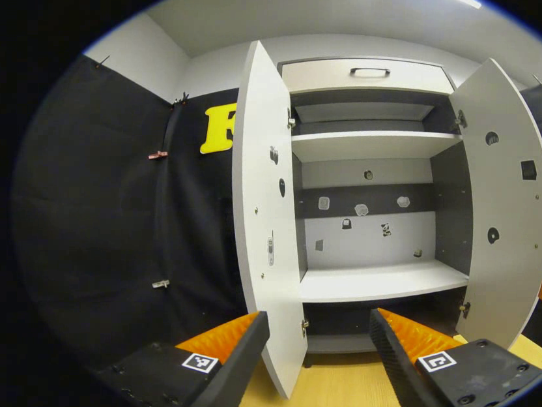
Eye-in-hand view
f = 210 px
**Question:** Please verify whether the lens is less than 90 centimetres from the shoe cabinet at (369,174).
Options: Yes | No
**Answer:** Yes

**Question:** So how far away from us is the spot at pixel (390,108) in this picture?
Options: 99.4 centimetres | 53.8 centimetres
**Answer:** 53.8 centimetres

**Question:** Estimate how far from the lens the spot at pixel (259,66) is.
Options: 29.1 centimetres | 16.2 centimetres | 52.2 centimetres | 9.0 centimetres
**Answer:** 29.1 centimetres

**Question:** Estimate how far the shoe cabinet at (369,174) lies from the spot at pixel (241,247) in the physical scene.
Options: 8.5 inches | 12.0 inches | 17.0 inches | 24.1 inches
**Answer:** 24.1 inches

